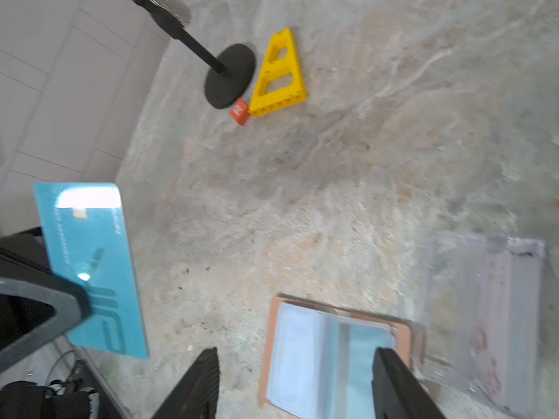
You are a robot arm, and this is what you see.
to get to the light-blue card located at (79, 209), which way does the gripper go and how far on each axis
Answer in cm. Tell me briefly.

Shift 10.8 centimeters left, 1.5 centimeters up and 6.5 centimeters forward.

